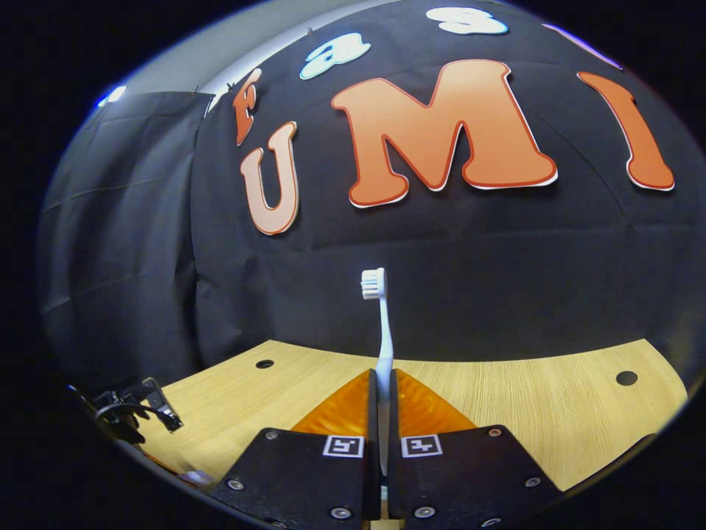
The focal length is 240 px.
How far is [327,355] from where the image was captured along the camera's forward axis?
599 millimetres

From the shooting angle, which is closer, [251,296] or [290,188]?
[290,188]

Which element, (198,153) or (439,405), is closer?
(439,405)

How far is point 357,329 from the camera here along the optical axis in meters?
0.538

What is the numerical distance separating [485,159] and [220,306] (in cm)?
91.1

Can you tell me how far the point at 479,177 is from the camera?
1.014 ft

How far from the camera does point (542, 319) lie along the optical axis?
30.4 cm

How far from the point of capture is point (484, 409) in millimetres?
263

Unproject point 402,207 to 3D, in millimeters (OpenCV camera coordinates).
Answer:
(86, -117, 401)

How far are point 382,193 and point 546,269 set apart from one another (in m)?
0.327

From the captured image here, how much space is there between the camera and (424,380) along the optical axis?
0.397 meters

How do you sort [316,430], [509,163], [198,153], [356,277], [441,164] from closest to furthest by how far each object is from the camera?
1. [316,430]
2. [509,163]
3. [441,164]
4. [356,277]
5. [198,153]

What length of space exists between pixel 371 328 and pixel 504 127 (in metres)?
0.529

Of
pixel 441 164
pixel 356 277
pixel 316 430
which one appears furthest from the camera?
pixel 356 277

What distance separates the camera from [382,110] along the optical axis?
0.369 m

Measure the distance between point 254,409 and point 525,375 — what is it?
1.769 ft

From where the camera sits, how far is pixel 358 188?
439 millimetres

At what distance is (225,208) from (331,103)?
1.886 feet

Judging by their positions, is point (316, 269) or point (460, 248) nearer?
point (460, 248)

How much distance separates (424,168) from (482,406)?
1.527ft

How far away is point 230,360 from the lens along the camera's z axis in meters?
0.623

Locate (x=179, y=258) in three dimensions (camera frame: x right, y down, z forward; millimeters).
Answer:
(-654, -35, 703)

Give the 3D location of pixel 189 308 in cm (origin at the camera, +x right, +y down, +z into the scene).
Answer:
(-61.7, 17.3, 70.9)
